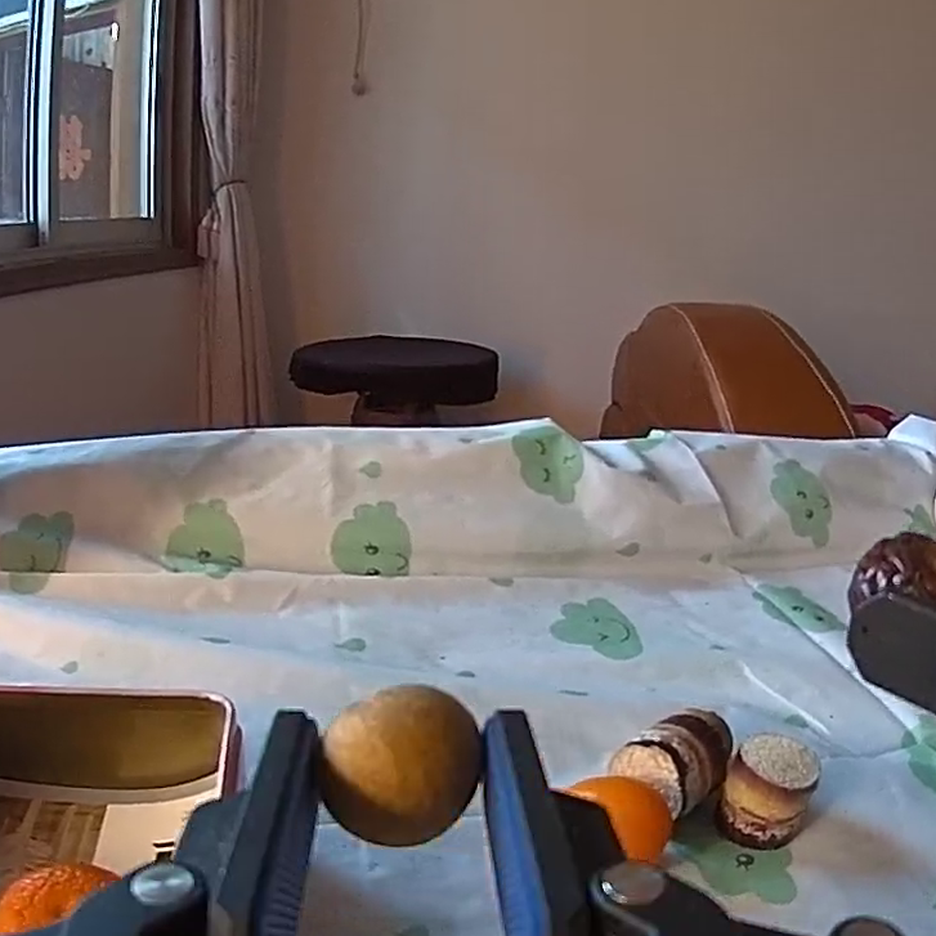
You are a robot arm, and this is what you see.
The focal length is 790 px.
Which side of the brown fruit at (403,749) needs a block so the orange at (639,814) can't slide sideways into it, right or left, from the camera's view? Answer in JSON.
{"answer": "right"}
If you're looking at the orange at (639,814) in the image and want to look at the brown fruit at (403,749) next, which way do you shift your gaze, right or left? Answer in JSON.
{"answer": "left"}
